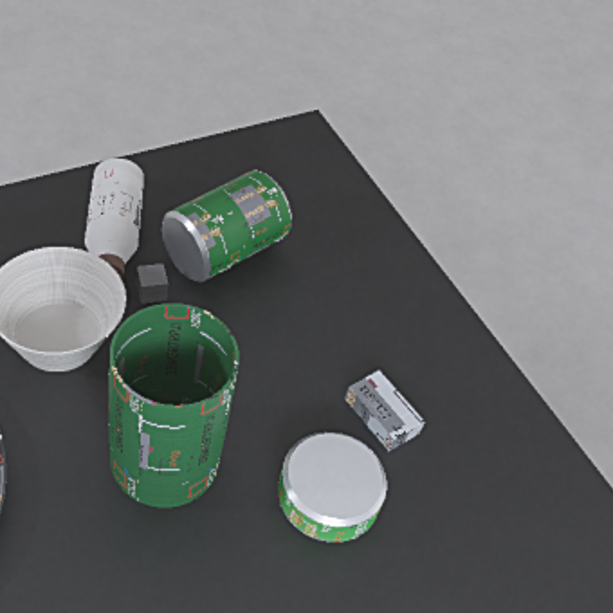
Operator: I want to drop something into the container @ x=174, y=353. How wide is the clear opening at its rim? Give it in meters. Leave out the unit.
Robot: 0.089
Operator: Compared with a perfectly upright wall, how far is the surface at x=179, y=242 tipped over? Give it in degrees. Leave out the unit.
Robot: 0
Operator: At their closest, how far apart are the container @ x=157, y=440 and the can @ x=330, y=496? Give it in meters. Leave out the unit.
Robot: 0.051
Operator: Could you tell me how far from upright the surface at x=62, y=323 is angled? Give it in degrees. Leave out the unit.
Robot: 90
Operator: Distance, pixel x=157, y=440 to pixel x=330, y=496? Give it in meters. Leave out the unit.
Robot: 0.156
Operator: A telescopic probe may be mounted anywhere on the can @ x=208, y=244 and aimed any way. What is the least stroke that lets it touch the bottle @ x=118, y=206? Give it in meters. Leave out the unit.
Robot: 0.022
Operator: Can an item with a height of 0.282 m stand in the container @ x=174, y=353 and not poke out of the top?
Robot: No
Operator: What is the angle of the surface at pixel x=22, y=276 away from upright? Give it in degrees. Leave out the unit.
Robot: 23
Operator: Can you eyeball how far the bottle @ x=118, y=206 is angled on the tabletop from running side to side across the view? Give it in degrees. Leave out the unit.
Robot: 87
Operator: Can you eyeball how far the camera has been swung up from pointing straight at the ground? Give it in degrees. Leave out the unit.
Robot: 40
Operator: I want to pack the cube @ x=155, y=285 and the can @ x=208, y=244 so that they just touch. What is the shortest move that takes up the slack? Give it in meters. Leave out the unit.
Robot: 0.020
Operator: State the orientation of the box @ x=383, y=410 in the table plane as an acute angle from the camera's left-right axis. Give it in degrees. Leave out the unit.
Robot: 53
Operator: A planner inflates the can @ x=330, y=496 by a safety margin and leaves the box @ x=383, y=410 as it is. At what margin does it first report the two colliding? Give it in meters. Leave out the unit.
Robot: 0.030
